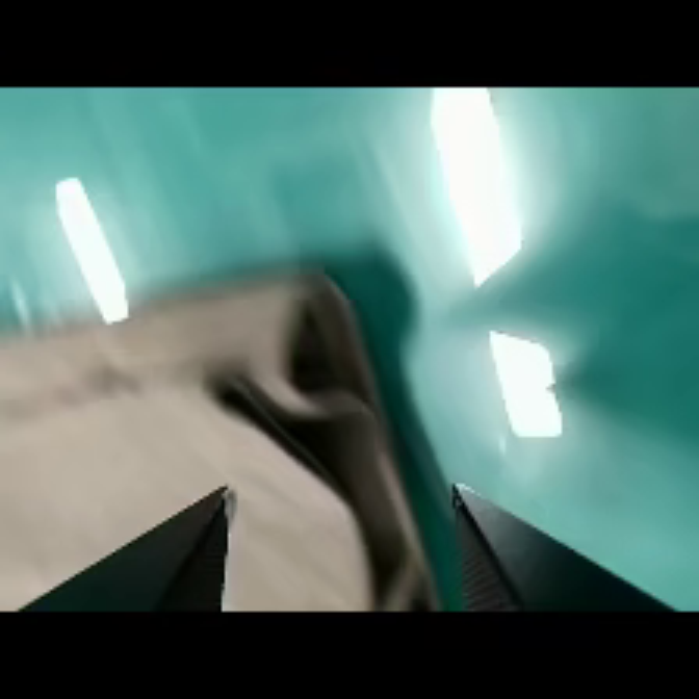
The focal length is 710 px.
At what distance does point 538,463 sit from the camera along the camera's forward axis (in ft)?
0.712

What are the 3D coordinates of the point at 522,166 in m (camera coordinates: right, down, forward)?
(0.055, -0.056, 0.181)

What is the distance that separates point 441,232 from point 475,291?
19 mm

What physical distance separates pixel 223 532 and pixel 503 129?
12.5 centimetres

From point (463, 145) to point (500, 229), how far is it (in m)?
0.024

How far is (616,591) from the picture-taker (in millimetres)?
130

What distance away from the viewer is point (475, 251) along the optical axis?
0.647 feet

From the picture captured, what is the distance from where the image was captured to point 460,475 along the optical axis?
0.235 metres

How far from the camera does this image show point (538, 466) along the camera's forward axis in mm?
218

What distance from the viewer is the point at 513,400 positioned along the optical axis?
0.212m

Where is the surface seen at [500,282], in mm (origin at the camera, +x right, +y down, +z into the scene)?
(55, -29, 198)

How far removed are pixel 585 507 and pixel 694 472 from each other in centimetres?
3.3

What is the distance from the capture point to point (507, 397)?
213 millimetres

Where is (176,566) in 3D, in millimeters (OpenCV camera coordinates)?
(-27, 37, 150)

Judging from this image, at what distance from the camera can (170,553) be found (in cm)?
15.2

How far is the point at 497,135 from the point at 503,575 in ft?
0.353

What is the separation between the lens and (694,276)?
172 mm
